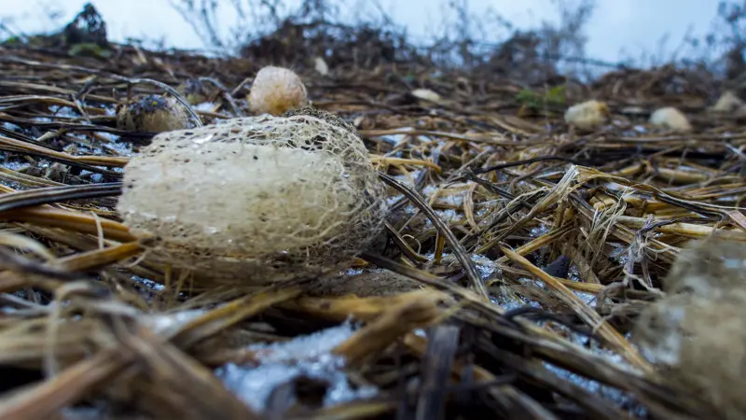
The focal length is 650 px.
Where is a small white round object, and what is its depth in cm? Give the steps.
Location: (670, 119)
Endpoints: (651, 115), (691, 125)
Apparent size = √((691 − 651)² + (125 − 115)²) = 41 px
Actual size ≈ 3.0 cm
Depth = focal length × actual size / apparent size = 650 × 3.0 / 41 = 47.6 cm
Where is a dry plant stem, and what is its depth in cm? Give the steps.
Location: (586, 314)
Endpoints: (502, 246), (653, 371)
Apparent size = √((653 − 502)² + (371 − 246)²) = 196 px
Actual size ≈ 4.1 cm
Depth = focal length × actual size / apparent size = 650 × 4.1 / 196 = 13.6 cm
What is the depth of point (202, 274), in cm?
13.7
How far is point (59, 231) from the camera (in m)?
0.143
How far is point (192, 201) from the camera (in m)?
0.132
